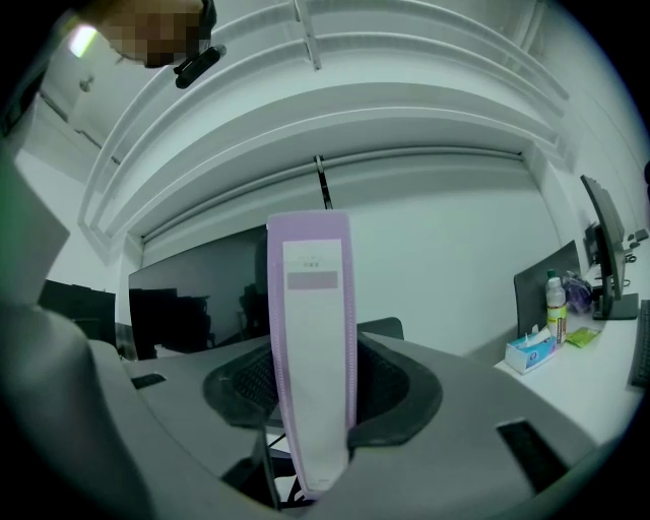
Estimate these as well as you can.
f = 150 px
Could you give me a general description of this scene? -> This is a wide, fisheye view of an office-like room with white walls and grey desk surfaces. A tall purple item with a pale label stands upright in the middle, with a dark chair behind it. To the right are a monitor, a keyboard, a bottle and a tissue box, and part of a person with a blurred face shows at the top left.
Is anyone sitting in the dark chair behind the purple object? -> No, it's empty.
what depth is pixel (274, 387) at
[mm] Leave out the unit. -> 69
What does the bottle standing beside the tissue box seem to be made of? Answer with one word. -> Plastic
